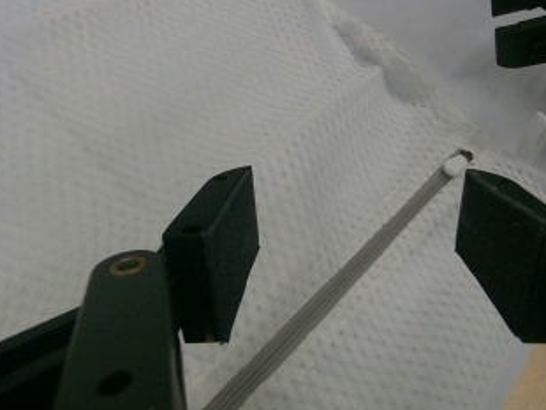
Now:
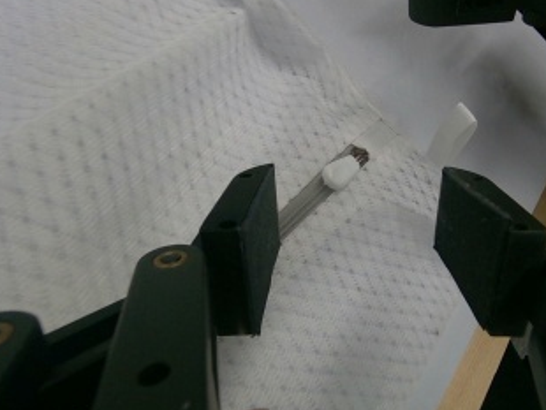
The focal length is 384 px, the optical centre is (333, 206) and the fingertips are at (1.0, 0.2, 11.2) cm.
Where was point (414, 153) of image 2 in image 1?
[506, 153]
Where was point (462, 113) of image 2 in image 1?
[540, 118]
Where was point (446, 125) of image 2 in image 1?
[529, 130]
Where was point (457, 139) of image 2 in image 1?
[538, 138]
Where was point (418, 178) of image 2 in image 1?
[511, 169]
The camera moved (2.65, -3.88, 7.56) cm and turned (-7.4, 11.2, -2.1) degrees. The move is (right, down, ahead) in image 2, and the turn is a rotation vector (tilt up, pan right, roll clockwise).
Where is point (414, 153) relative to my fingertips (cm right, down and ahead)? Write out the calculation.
Match in image 1: (506, 153)
Lens distortion: small
With the camera's turn undone = (506, 153) rotated by (7.4, -11.2, 2.1) degrees = (428, 111)
Shift in y = 111 - 153 = -42 px
Pixels from centre = 111 - 206 = -95 px
Depth = (focal length × move down - pixels from centre × move ahead) / shift = (384 × (-3.88) - (-95) × 7.56) / (-42) = (-1489.92 - (-718.2)) / (-42) = -771.72 / (-42) = 18.4 cm
Right of the camera = (x - centre x) × depth / focal length = (414 - 333) × 18.4 / 384 = 3.9 cm
Down from the camera = (y - centre y) × depth / focal length = (153 - 206) × 18.4 / 384 = -2.5 cm
From the fingertips = (right, down, depth) - fingertips = (3.9, -2.5, 18.4) - (1.0, 0.2, 11.2) = (2.9, -2.7, 7.2) cm
Between the fingers? no
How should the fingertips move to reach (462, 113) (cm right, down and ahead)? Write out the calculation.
Match in image 1: (540, 118)
Lens distortion: small
With the camera's turn undone = (540, 118) rotated by (7.4, -11.2, 2.1) degrees = (460, 80)
Shift in y = 80 - 113 = -33 px
Pixels from centre = 80 - 206 = -126 px
Depth = (focal length × move down - pixels from centre × move ahead) / shift = (384 × (-3.88) - (-126) × 7.56) / (-33) = (-1489.92 - (-952.56)) / (-33) = -537.36 / (-33) = 16.3 cm
Right of the camera = (x - centre x) × depth / focal length = (462 - 333) × 16.3 / 384 = 5.5 cm
Down from the camera = (y - centre y) × depth / focal length = (113 - 206) × 16.3 / 384 = -3.9 cm
From the fingertips = (right, down, depth) - fingertips = (5.5, -3.9, 16.3) - (1.0, 0.2, 11.2) = (4.5, -4.1, 5.1) cm
Between the fingers? no
